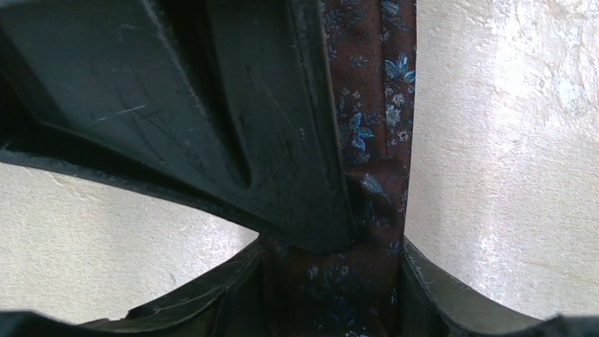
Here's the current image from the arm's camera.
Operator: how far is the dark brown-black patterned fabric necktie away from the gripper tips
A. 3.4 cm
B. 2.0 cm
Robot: A. 3.4 cm
